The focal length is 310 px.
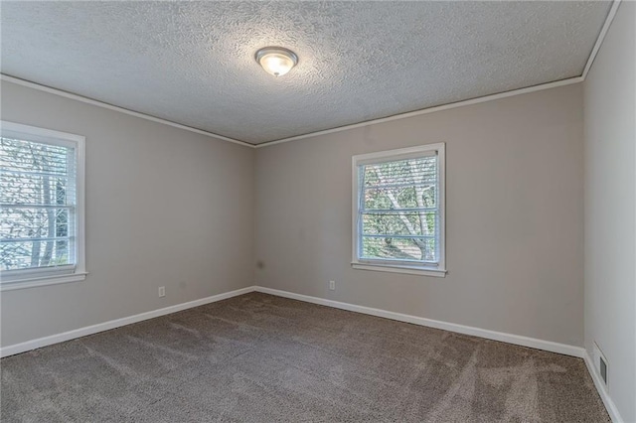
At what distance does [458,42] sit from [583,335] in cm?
278

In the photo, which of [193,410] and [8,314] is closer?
[193,410]

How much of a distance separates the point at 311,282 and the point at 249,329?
1.35 meters

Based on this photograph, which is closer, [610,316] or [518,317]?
[610,316]

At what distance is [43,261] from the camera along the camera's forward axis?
123 inches

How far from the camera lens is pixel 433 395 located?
2248 mm

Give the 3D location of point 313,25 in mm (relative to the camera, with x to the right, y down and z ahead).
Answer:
(-30, -1258, 2121)

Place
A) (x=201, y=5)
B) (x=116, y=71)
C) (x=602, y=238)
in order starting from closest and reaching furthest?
(x=201, y=5)
(x=602, y=238)
(x=116, y=71)

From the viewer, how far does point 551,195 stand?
9.79 ft

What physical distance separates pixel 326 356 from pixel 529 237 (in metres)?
2.28

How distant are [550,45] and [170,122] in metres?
4.15

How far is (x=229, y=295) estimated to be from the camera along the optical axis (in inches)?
194

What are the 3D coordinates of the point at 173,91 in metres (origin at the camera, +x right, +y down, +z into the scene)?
(-1.49, -1.23, 3.23)

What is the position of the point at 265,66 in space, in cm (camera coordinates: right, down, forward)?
(-42, -117, 252)

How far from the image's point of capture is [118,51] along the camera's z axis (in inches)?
96.7

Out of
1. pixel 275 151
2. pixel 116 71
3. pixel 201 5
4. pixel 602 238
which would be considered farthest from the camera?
pixel 275 151

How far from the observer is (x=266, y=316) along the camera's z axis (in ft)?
13.3

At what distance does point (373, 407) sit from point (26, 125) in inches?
154

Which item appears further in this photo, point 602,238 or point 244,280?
point 244,280

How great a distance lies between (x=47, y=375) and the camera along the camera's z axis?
8.25ft

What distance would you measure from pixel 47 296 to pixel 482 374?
13.4 feet

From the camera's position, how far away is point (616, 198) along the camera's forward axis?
1975 millimetres

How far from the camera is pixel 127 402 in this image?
7.07ft
